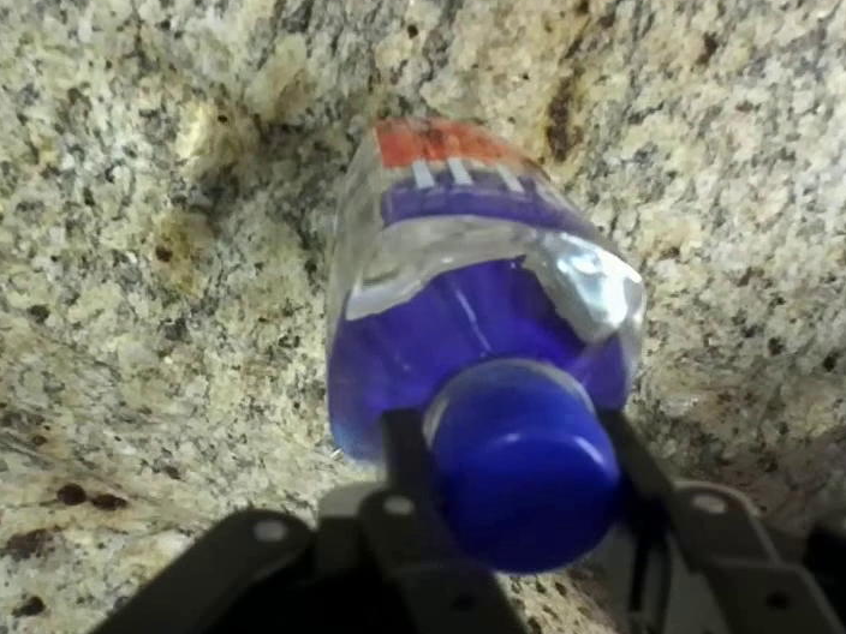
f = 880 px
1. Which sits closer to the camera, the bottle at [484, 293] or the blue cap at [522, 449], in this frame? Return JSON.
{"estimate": "blue cap"}
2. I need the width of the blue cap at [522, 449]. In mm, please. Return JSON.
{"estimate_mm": 28}
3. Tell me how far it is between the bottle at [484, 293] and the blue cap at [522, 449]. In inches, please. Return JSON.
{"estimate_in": 1.8}
